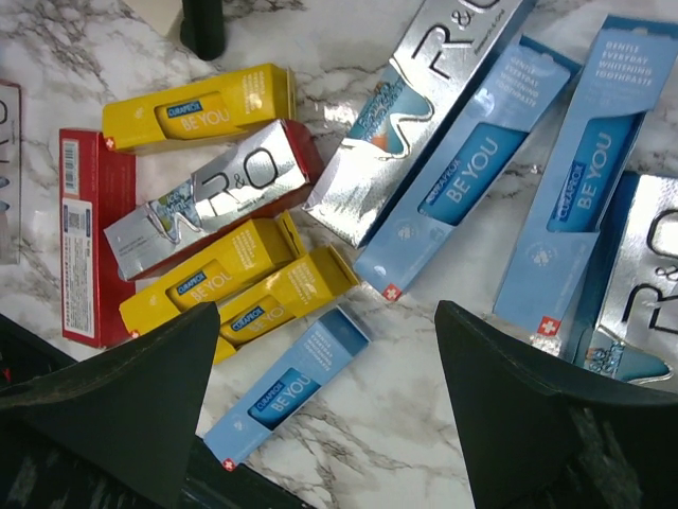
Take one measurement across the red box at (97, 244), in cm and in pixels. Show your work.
Real size ≈ 18.3 cm
Opposite edges: (97, 133), (97, 347)
Size in pixels = 347 - 133 = 214 px
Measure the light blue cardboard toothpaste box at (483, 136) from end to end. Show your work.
Real size ≈ 16.3 cm
Opposite edges: (371, 283), (549, 50)
Size in pixels = √((549 - 371)² + (283 - 50)²) = 293 px
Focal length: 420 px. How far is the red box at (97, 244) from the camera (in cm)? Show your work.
Distance = focal length × real size / size in pixels = 420 × 18.3 / 214 = 35.9 cm
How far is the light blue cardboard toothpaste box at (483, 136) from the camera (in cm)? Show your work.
Distance = focal length × real size / size in pixels = 420 × 16.3 / 293 = 23.4 cm
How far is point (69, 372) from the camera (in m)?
0.086
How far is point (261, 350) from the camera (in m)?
0.349
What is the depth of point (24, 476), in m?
0.060
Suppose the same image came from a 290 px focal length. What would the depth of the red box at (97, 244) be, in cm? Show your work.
Distance = focal length × real size / size in pixels = 290 × 18.3 / 214 = 24.8 cm
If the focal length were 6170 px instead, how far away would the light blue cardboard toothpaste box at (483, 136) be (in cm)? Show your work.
Distance = focal length × real size / size in pixels = 6170 × 16.3 / 293 = 343.2 cm
